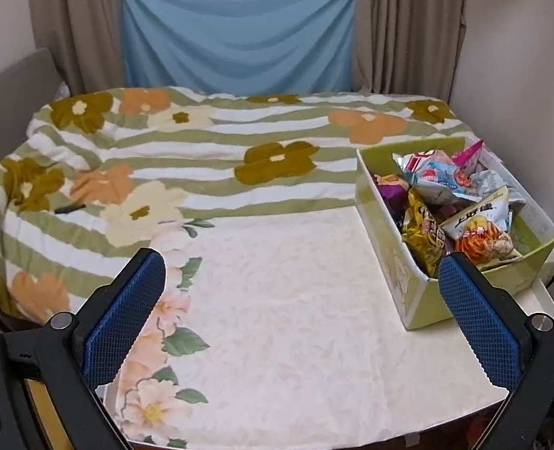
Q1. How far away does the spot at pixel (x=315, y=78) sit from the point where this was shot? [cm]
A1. Close to 163.7cm.

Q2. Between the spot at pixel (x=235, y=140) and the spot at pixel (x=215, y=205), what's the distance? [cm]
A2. 32.6cm or so.

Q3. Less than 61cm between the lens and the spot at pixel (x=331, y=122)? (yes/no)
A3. No

